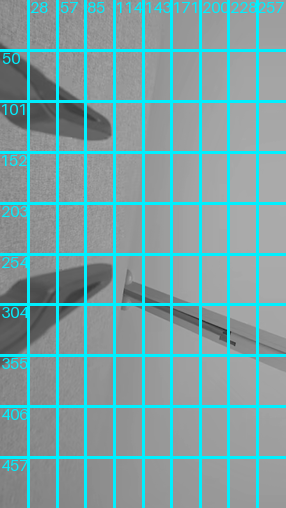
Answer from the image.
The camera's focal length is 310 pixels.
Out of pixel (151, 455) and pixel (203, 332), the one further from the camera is pixel (151, 455).
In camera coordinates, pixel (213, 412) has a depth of seventy-eight centimetres.
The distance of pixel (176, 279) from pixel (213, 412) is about thirty-one centimetres.
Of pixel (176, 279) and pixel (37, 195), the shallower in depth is pixel (37, 195).
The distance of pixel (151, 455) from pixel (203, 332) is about thirty-seven centimetres.
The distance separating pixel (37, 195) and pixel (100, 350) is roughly twenty-six centimetres.
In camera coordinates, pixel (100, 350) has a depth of forty-five centimetres.
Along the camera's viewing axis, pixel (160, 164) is seventy-one centimetres out.
